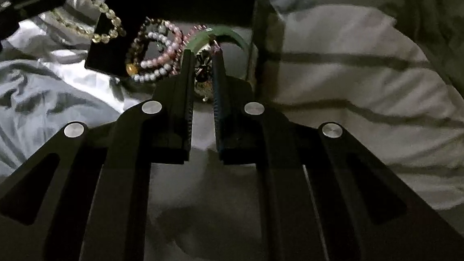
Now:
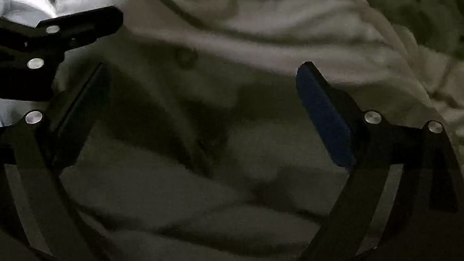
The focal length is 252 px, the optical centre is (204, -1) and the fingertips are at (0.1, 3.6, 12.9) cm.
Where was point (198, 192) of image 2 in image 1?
out of view
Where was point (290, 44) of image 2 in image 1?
[397, 170]
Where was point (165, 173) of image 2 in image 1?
out of view
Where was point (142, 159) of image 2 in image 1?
out of view
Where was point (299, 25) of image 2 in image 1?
[412, 156]
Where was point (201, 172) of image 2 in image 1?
out of view
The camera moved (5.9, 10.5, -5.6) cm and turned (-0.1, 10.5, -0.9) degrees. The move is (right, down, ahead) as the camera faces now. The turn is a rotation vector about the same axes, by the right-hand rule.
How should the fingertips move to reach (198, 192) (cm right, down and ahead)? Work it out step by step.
Match in image 1: out of view, so can't triangulate
Estimated depth ≈ 14.5 cm
Right of the camera ≈ -0.5 cm
Down from the camera ≈ 14.1 cm
Offset = (right, down, depth) − fingertips = (-0.5, 14.1, 14.5) − (0.1, 3.6, 12.9) = (-0.6, 10.5, 1.6) cm
Would closing now pinch that exact spot? no
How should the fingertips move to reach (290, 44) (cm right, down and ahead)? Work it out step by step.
Match in image 1: (397, 170)
Lens distortion: too large to triangulate
Estimated depth ≈ 21.1 cm
Right of the camera ≈ 7.5 cm
Down from the camera ≈ 3.9 cm
Offset = (right, down, depth) − fingertips = (7.5, 3.9, 21.1) − (0.1, 3.6, 12.9) = (7.4, 0.3, 8.2) cm
Would closing now pinch that exact spot? no
